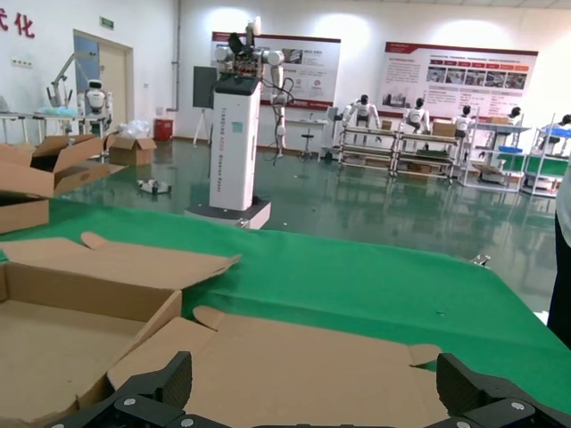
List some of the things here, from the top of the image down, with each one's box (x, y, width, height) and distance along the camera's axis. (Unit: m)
- green exit sign: [100, 17, 14, 13]; 5.738 m
- white humanoid robot: [186, 18, 108, 210]; 2.567 m
- wall poster board: [211, 32, 130, 79]; 6.601 m
- wall poster board: [377, 42, 161, 76]; 6.249 m
- white humanoid robot: [78, 79, 34, 57]; 5.321 m
- white humanoid robot: [343, 95, 38, 49]; 6.352 m
- white humanoid robot: [403, 98, 28, 36]; 6.212 m
- metal rack: [0, 112, 105, 32]; 4.554 m
- metal rack: [521, 115, 50, 83]; 5.199 m
- metal rack: [458, 116, 73, 77]; 6.175 m
- red bin: [154, 119, 19, 22]; 6.948 m
- open brown cardboard box: [432, 119, 24, 18]; 6.070 m
- white plastic bag: [117, 120, 33, 18]; 5.638 m
- metal rack: [338, 127, 61, 49]; 6.470 m
- metal rack: [394, 133, 64, 51]; 6.093 m
- open brown cardboard box: [105, 135, 52, 30]; 5.283 m
- open brown cardboard box: [0, 135, 109, 98]; 0.732 m
- open brown cardboard box: [0, 233, 238, 194]; 0.443 m
- open brown cardboard box: [108, 307, 339, 121]; 0.347 m

